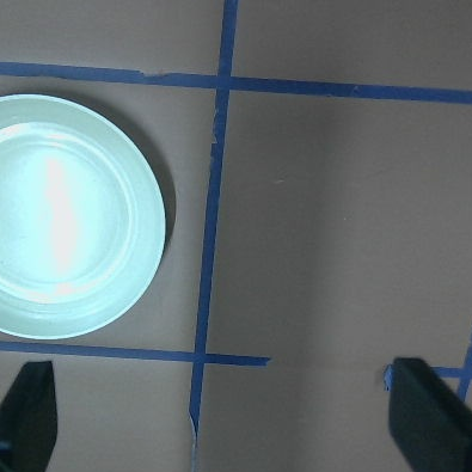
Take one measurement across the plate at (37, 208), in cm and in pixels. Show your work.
Physical size ≈ 19.4 cm
Edge pixels: (37, 96), (37, 338)
Size in the image = 338 - 96 = 242 px
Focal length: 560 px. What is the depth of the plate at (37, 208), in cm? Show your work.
Distance = focal length * physical size / size in the image = 560 * 19.4 / 242 = 44.9 cm
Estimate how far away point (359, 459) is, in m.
0.526
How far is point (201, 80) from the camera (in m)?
0.418
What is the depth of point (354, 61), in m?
0.412
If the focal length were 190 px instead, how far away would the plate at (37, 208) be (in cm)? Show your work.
Distance = focal length * physical size / size in the image = 190 * 19.4 / 242 = 15.2 cm
